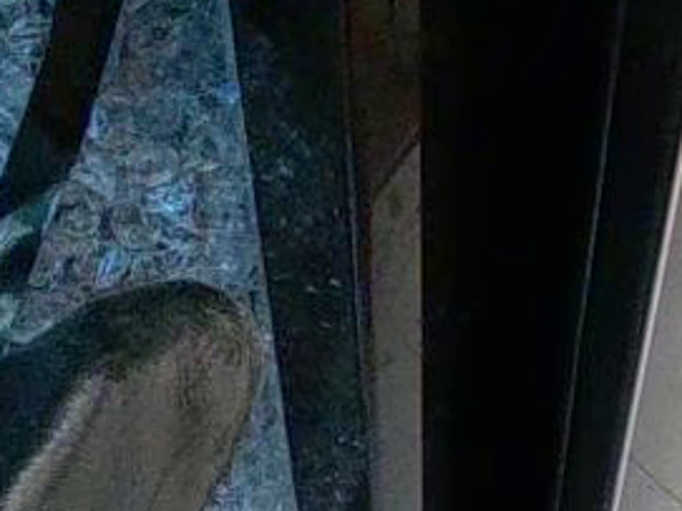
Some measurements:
Q1. From where this photo was taken, how far away is the spot at pixel (265, 46)?
A1. The spot at pixel (265, 46) lies at roughly 12 centimetres from the camera.

Q2. need distance the spot at pixel (74, 484) to the spot at pixel (283, 227)
A2. The straight-line distance between the spot at pixel (74, 484) and the spot at pixel (283, 227) is 7 centimetres.

Q3. Estimate the true distance between the spot at pixel (202, 409) and the spot at pixel (217, 18).
A3. A string stretched from the spot at pixel (202, 409) to the spot at pixel (217, 18) would measure 5 centimetres.

Q4. How far are the spot at pixel (187, 31) and the spot at pixel (265, 46) from each other?
A4. The estimated distance from the spot at pixel (265, 46) to the spot at pixel (187, 31) is 1 centimetre.

Q5. What's farther from the viewpoint: the spot at pixel (283, 227) or the spot at pixel (202, 409)?
A5. Out of the spot at pixel (283, 227) and the spot at pixel (202, 409), the one further from the camera is the spot at pixel (283, 227).

Q6. If I'm looking through this camera, how far away is the spot at pixel (74, 484)?
A6. Along the camera's viewing axis, the spot at pixel (74, 484) is 7 centimetres out.

Q7. How far away from the viewer does the spot at pixel (139, 351) sit?
A7. Looking through the camera, the spot at pixel (139, 351) is about 8 centimetres away.

